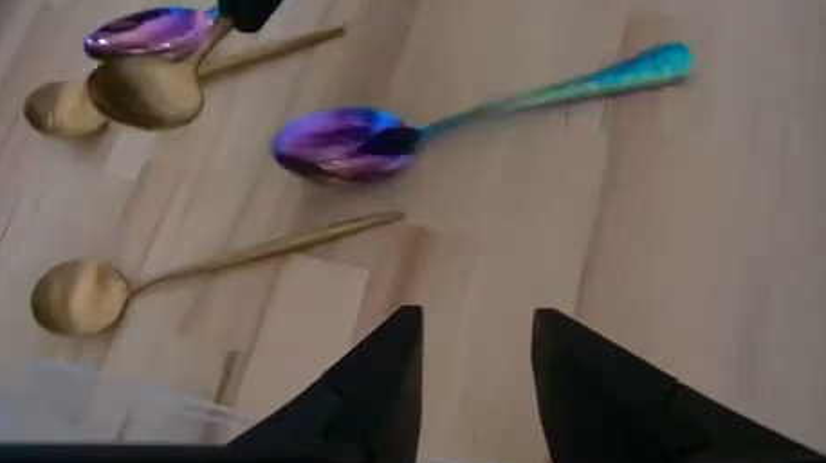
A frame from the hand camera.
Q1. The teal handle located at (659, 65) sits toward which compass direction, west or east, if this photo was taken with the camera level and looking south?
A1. west

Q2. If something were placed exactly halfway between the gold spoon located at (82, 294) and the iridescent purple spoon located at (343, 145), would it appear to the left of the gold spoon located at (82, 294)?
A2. no

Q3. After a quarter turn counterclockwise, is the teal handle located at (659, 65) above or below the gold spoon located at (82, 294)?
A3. above

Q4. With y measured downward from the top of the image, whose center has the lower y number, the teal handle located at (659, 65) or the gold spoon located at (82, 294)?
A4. the teal handle

